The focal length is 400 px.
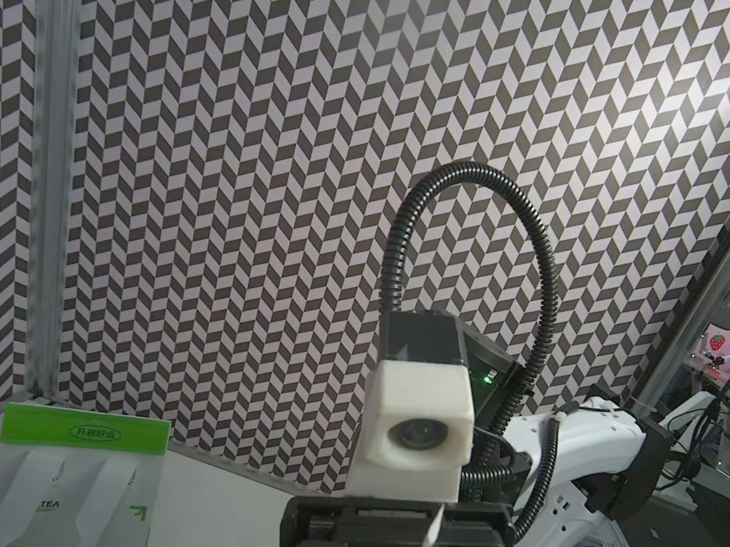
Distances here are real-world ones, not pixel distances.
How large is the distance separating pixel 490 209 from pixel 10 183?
66.7 centimetres

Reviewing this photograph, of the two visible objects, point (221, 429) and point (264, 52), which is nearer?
point (264, 52)

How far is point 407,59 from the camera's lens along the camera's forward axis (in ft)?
1.960

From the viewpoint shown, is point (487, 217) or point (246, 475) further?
point (246, 475)

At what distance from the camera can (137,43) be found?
2.058 ft

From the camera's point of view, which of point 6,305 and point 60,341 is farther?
point 60,341

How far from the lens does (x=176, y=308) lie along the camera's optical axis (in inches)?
27.52

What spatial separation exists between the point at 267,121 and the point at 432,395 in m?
0.580

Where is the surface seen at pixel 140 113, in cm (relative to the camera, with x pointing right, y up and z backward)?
(-31.3, 20.6, -64.4)

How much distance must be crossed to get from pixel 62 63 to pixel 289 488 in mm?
683

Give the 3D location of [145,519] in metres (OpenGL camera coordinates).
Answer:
(-0.214, -0.228, -0.390)

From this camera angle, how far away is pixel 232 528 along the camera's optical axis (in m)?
0.590

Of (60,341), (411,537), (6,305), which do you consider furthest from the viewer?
(60,341)

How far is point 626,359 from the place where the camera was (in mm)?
634

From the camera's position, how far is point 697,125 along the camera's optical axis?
1.831ft

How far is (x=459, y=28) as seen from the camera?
0.580m

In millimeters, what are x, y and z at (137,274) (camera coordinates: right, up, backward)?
(-361, -9, -692)

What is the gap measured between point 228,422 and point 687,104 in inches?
34.07

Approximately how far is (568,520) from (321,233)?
496 mm

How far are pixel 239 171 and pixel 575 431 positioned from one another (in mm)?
557

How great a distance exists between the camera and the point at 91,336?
0.722 m

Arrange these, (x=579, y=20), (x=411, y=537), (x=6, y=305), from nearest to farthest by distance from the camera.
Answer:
1. (x=411, y=537)
2. (x=579, y=20)
3. (x=6, y=305)

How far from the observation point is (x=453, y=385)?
0.127 meters
